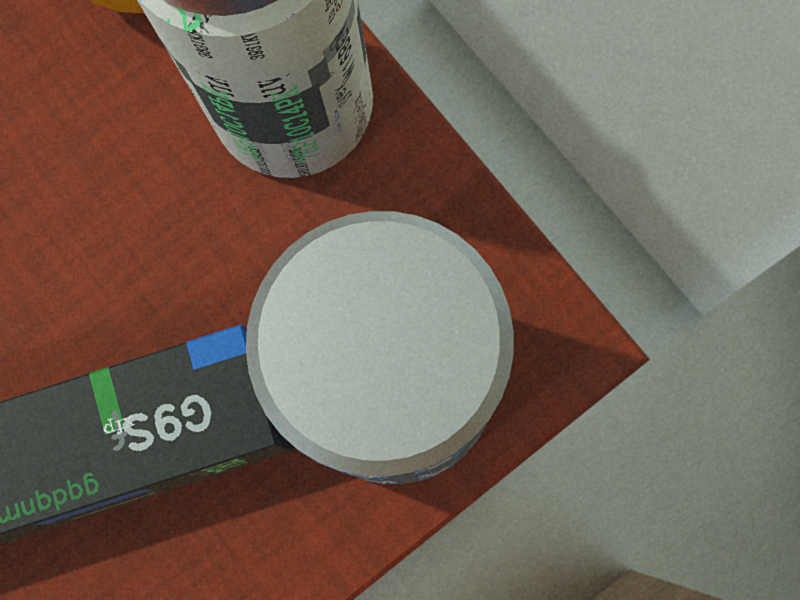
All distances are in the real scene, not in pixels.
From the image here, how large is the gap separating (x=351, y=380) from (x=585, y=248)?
810 mm

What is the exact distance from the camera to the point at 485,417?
11.35 inches

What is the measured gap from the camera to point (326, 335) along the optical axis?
0.291 meters

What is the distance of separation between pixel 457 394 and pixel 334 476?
12.0 centimetres

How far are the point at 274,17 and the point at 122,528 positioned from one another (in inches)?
8.02

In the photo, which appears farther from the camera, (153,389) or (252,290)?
(252,290)

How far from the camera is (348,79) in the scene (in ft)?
1.162

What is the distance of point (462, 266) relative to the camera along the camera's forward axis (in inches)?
11.55

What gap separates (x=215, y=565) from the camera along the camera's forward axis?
0.388 m

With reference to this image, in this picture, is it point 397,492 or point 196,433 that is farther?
point 397,492

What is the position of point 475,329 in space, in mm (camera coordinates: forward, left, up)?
(290, -21, -8)

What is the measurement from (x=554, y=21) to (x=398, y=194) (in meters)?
0.520

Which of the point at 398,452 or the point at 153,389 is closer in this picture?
the point at 398,452

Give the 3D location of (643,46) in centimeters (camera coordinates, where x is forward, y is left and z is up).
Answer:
(77.1, -17.6, 18.3)

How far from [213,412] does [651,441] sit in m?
0.744

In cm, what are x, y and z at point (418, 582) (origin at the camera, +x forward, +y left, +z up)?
(101.5, -1.8, -26.8)

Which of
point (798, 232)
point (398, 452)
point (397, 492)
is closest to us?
point (398, 452)

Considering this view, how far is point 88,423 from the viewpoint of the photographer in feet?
1.187

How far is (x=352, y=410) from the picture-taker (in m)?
0.287

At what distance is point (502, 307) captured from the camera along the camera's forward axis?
29.3 centimetres

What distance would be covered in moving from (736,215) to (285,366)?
0.619m

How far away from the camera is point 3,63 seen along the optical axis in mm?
429

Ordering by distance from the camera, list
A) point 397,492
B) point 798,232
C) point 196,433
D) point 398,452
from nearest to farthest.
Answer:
point 398,452
point 196,433
point 397,492
point 798,232
